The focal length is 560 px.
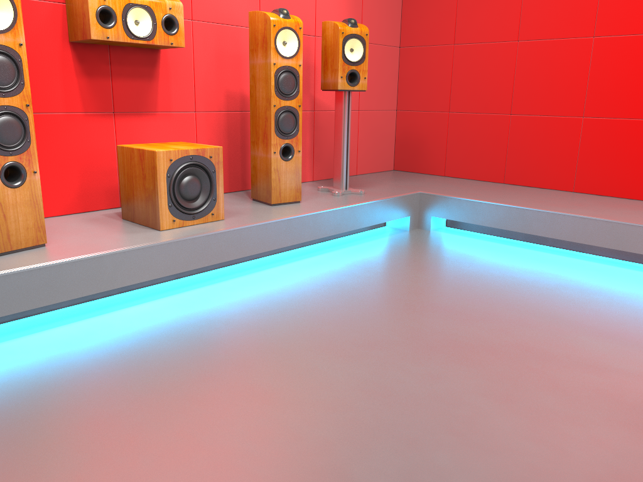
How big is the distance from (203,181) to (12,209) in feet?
2.72

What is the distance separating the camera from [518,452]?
4.56 ft

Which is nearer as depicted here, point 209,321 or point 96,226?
point 209,321

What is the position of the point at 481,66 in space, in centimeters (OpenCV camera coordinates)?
(117, -128, 409)

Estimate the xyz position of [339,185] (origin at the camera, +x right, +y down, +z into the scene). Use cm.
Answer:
(12, -36, 359)

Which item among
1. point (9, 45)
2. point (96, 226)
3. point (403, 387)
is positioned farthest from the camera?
point (96, 226)

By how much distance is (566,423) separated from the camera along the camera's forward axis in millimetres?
1517

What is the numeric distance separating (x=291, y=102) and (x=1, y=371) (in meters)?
1.95

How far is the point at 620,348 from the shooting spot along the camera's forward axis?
6.53ft

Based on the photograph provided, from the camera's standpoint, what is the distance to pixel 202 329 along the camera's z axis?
6.82 ft

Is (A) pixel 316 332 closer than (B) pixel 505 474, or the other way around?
(B) pixel 505 474

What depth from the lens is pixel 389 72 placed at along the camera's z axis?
14.7 ft

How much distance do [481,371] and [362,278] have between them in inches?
38.9

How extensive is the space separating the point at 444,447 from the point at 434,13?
3.70 metres

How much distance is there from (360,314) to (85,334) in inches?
41.0

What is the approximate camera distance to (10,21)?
1.98 m

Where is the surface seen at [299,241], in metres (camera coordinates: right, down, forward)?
(-0.12, 0.00, 2.93)

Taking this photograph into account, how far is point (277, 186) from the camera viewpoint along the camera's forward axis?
3117 millimetres

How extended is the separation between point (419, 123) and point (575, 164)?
1.28m

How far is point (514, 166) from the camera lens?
4.05 metres

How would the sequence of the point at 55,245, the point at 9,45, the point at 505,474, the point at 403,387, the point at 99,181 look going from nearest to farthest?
1. the point at 505,474
2. the point at 403,387
3. the point at 9,45
4. the point at 55,245
5. the point at 99,181

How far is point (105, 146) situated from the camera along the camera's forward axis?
9.44 ft

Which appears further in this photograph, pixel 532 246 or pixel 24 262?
pixel 532 246
